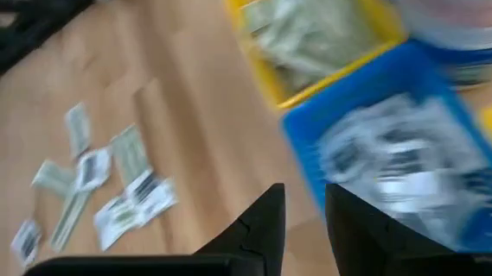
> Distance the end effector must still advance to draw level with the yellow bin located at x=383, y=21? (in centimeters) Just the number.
14.5
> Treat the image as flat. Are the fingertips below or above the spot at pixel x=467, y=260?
above
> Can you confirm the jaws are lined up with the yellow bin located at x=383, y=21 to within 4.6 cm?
no
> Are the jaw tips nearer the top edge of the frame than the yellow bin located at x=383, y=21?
no
